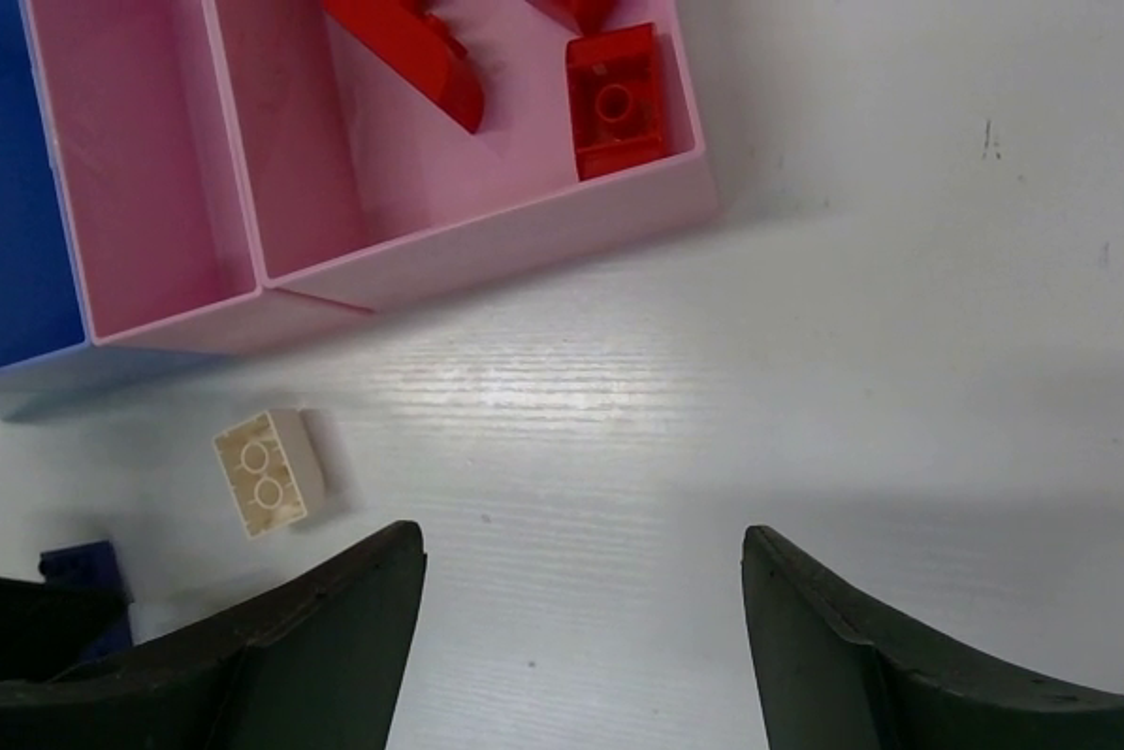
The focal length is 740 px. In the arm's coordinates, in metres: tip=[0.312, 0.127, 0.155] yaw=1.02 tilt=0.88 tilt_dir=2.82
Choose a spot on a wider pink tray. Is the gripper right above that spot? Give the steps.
Wider pink tray: at (266, 193)
Where the gripper would land: (690, 490)
Error right in the picture: about -0.133 m
Error up in the picture: about 0.102 m
Picture right, in the arm's axes = (cos(yaw), sin(yaw)) = (cos(1.02), sin(1.02)) = (0.523, 0.852)
Picture up, in the arm's axes = (-sin(yaw), cos(yaw)) = (-0.852, 0.523)
Move = error right * picture right + error up * picture up = -0.133 * (0.523, 0.852) + 0.102 * (-0.852, 0.523) = (-0.156, -0.060) m
Goal = tip + move = (0.312, 0.127) + (-0.156, -0.060) = (0.156, 0.067) m
Distance to move = sqrt((-0.156)^2 + (-0.060)^2) = 0.167 m
Lined up (within 0.02 m)? 0.167 >= 0.02, so no
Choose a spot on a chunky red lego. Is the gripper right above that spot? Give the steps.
Chunky red lego: at (614, 66)
Where the gripper would land: (690, 490)
Error right in the picture: about -0.022 m
Error up in the picture: about 0.149 m
Picture right, in the arm's axes = (cos(yaw), sin(yaw)) = (cos(1.02), sin(1.02)) = (0.523, 0.852)
Picture up, in the arm's axes = (-sin(yaw), cos(yaw)) = (-0.852, 0.523)
Move = error right * picture right + error up * picture up = -0.022 * (0.523, 0.852) + 0.149 * (-0.852, 0.523) = (-0.138, 0.059) m
Goal = tip + move = (0.312, 0.127) + (-0.138, 0.059) = (0.174, 0.186) m
Distance to move = sqrt((-0.138)^2 + 0.059^2) = 0.150 m
Lined up (within 0.02 m)? 0.150 >= 0.02, so no
